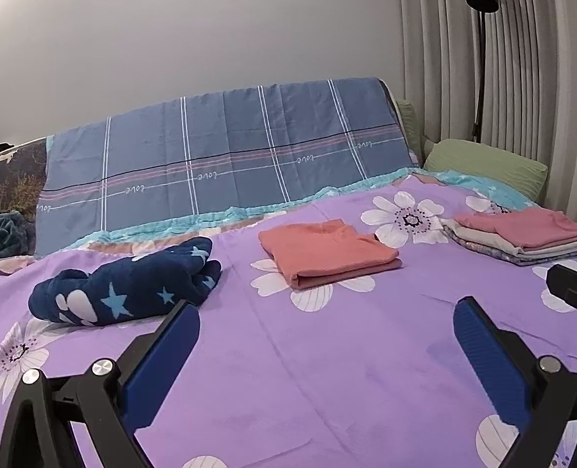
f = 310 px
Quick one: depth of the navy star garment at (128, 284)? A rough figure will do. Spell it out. Four hundred seventeen millimetres
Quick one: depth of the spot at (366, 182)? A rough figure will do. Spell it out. One thousand seventy-four millimetres
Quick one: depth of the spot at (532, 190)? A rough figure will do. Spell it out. Seven hundred forty-eight millimetres
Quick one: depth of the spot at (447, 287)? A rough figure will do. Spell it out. Three hundred eighty-seven millimetres
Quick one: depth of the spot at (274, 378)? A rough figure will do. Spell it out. Three hundred seven millimetres
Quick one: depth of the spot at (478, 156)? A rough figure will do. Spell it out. Nine hundred sixty-eight millimetres
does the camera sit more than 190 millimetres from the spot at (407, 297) Yes
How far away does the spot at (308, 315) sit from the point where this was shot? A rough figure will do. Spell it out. Three hundred eighty-five millimetres
